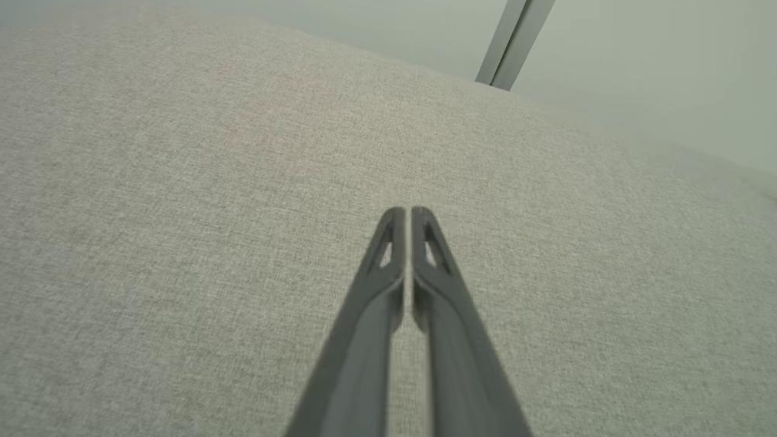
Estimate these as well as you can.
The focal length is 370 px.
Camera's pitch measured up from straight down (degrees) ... 44°
